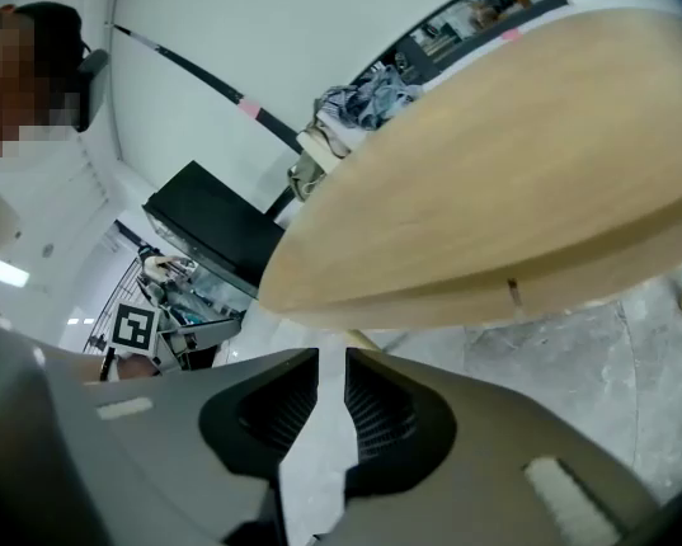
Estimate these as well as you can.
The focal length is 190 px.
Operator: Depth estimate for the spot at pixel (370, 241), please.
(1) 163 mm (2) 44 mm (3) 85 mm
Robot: (1) 163 mm
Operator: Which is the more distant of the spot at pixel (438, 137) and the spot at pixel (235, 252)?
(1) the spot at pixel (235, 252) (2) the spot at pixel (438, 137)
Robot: (1) the spot at pixel (235, 252)
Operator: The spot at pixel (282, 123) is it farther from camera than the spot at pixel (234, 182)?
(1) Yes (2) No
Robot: (2) No
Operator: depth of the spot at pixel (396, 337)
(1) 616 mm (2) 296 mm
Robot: (1) 616 mm
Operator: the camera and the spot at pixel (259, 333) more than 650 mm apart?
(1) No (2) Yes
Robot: (2) Yes
